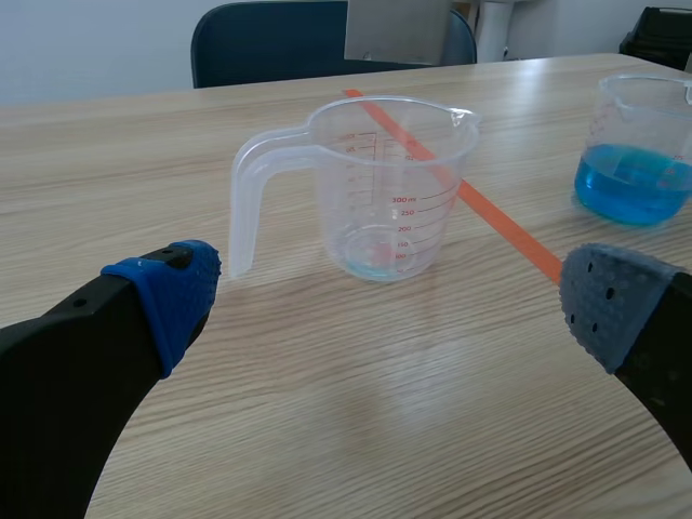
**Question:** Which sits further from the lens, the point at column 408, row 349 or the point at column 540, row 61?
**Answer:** The point at column 540, row 61.

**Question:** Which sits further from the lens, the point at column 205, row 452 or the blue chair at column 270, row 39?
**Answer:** The blue chair at column 270, row 39.

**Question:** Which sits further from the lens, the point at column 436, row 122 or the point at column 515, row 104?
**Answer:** The point at column 515, row 104.

